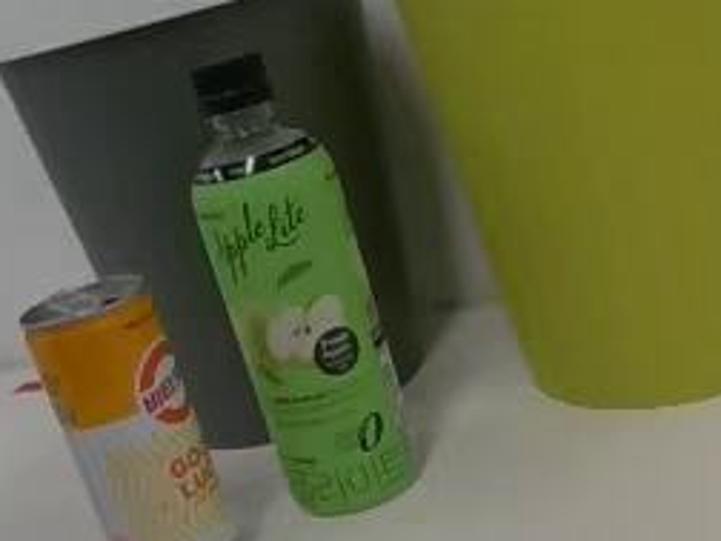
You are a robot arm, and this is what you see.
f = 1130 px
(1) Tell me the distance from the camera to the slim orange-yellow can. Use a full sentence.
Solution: The camera sees the slim orange-yellow can at a depth of 448 millimeters.
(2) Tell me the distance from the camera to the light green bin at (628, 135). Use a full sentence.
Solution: The camera sees the light green bin at (628, 135) at a depth of 479 millimeters.
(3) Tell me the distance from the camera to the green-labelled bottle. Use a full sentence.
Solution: The camera sees the green-labelled bottle at a depth of 474 millimeters.
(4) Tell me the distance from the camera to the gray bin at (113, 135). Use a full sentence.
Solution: The camera sees the gray bin at (113, 135) at a depth of 528 millimeters.
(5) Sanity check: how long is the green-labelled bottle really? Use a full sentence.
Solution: In real life, the green-labelled bottle is about 186 millimeters long.
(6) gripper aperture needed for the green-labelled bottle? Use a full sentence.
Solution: Measured across, the green-labelled bottle comes to 61 millimeters.
